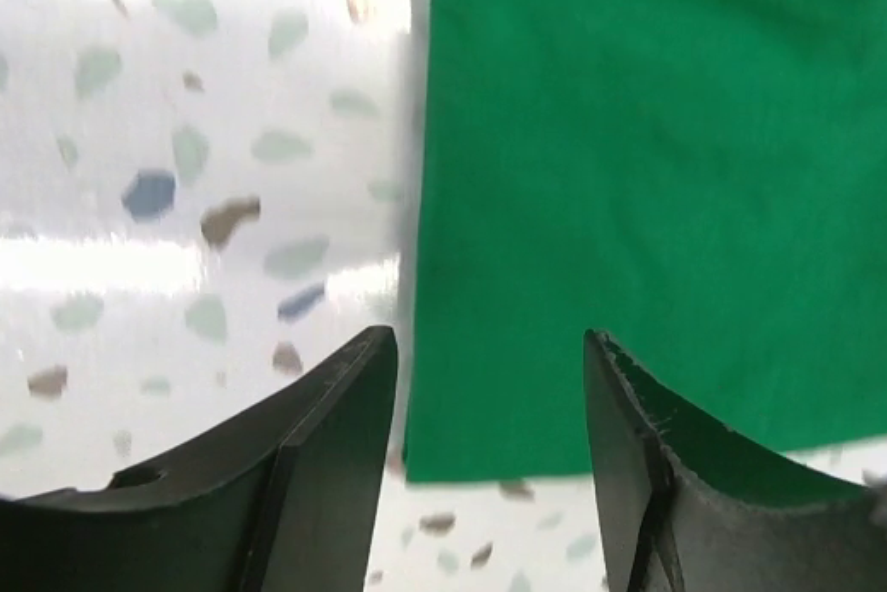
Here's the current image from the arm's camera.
The left-right offset of the green cloth seen at (715, 92) with respect to the end effector is 73 mm right.
The along-axis distance from the fingertips to the green cloth seen at (715, 92) works out to 101 mm.
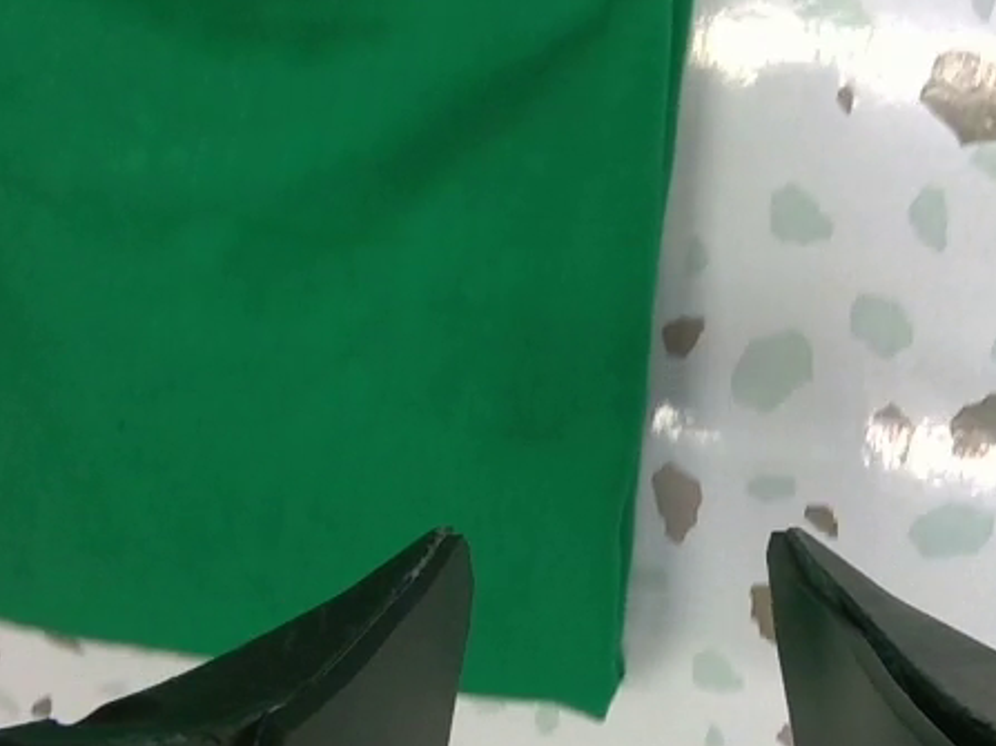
The left-right offset of the green cloth seen at (281, 179) with respect to the end effector is 75 mm left.
The along-axis distance from the fingertips to the green cloth seen at (281, 179) works out to 86 mm.
